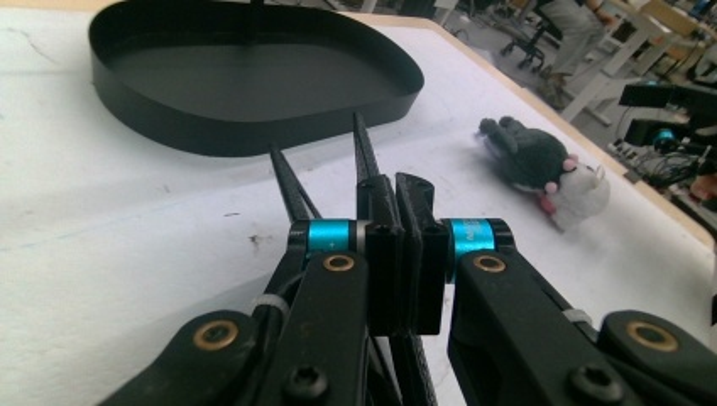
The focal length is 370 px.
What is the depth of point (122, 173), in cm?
20.4
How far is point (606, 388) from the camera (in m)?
0.05
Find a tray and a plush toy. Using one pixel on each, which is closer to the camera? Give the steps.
Tray: pixel (227, 78), depth ≈ 29.9 cm
Plush toy: pixel (543, 171), depth ≈ 33.1 cm
Depths: 29.9 < 33.1
Closer: tray
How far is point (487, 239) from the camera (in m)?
0.09
